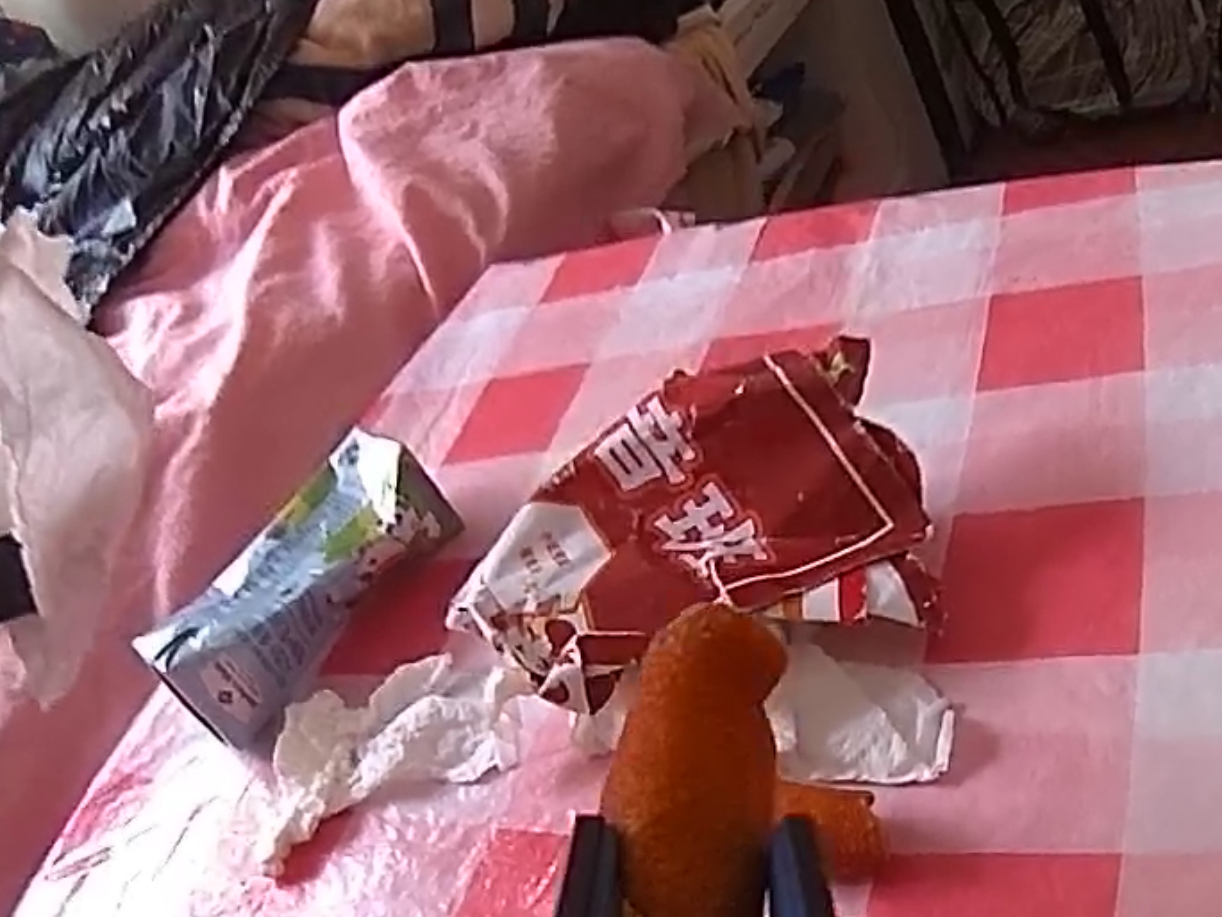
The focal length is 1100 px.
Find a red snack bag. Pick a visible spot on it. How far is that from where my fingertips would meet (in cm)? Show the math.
Where the fingertips would meet: at (702, 892), depth ~ 12.9 cm
Red snack bag: at (740, 488), depth ~ 30.1 cm
Forward = object depth - fingertip depth = 30.1 - 12.9 = 17.2 cm
Right of the fingertips ~ 1.2 cm
Down from the fingertips ~ -6.4 cm
Straight-line distance = sqrt(forward**2 + right**2 + down**2) = sqrt(17.2**2 + 1.2**2 + (-6.4)**2) = 18.4 cm
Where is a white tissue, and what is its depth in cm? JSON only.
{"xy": [442, 723], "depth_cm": 32.9}
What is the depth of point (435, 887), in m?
0.29
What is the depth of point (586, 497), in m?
0.31
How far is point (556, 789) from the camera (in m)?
0.30
